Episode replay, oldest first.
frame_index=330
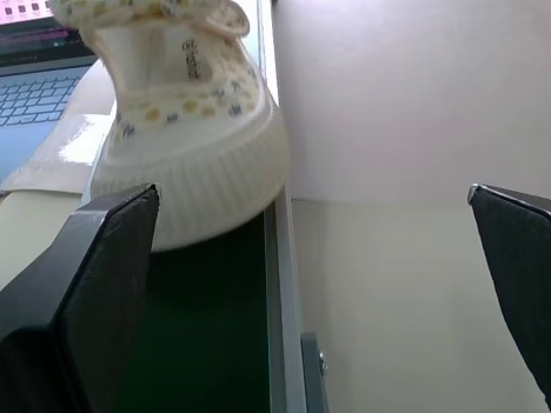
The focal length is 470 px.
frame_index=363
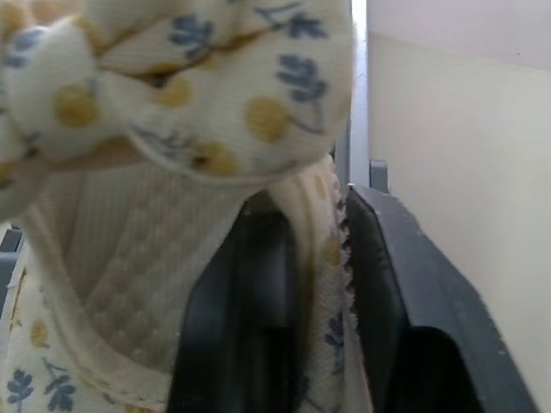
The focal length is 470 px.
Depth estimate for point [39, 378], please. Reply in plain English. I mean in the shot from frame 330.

The depth is 6.2cm.

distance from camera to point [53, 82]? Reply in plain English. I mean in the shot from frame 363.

The camera is 5.5cm from point [53, 82].

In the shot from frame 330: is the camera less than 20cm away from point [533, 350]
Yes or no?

yes

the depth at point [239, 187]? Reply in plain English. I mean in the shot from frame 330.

16.0cm, roughly.

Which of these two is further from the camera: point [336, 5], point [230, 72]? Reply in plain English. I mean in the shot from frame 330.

point [336, 5]

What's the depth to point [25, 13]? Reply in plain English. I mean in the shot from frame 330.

Point [25, 13] sits about 61.3cm away.

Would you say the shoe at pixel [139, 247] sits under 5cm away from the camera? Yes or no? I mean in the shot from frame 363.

no

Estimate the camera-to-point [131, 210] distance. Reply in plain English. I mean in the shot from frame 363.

Around 10.9cm.

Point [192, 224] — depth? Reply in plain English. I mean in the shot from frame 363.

Approximately 11.0cm.

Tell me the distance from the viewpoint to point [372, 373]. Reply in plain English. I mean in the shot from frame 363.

6.9cm or so.

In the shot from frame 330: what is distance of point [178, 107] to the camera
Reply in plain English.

16.9cm from the camera.

